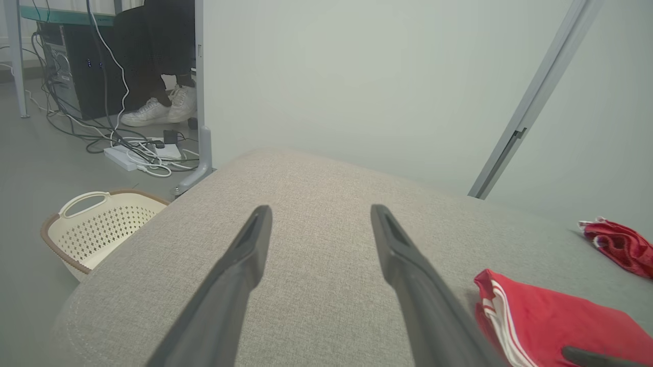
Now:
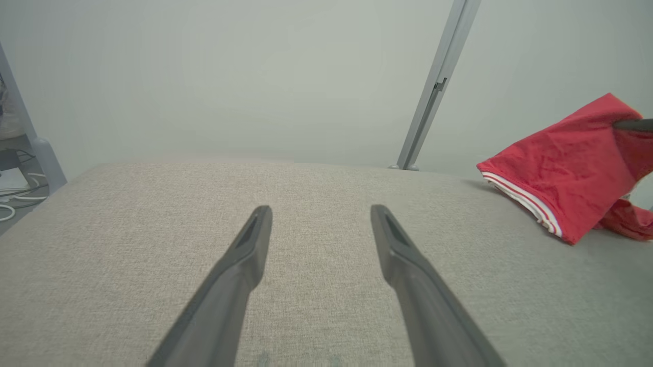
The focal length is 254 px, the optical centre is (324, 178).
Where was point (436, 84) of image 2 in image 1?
[516, 132]
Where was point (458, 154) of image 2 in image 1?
[533, 201]
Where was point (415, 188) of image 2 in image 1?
[472, 207]
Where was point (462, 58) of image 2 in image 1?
[544, 112]
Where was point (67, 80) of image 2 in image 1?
[235, 93]
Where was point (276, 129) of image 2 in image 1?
[366, 149]
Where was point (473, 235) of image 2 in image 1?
[510, 244]
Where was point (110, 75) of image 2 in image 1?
[263, 94]
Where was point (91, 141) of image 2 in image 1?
[237, 136]
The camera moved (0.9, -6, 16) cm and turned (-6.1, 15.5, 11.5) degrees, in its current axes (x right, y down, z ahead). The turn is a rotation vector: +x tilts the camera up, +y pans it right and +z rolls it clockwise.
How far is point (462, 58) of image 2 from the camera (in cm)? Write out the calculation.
In image 1: (544, 112)
Lens distortion: too large to triangulate
Depth ≈ 64.1 cm
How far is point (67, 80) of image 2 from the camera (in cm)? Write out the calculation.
In image 1: (235, 93)
Lens distortion: too large to triangulate
Depth ≈ 53.7 cm
